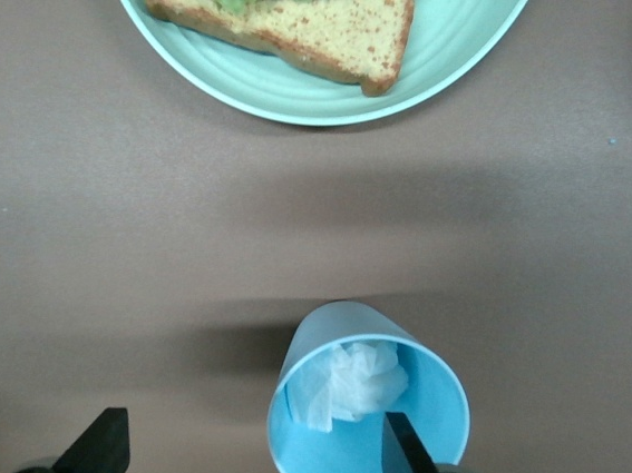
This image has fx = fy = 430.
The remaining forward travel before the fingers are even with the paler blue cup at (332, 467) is 1.0 inches.
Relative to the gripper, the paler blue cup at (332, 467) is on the right.
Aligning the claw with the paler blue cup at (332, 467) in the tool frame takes 1.3 inches to the right and 1.1 inches down.
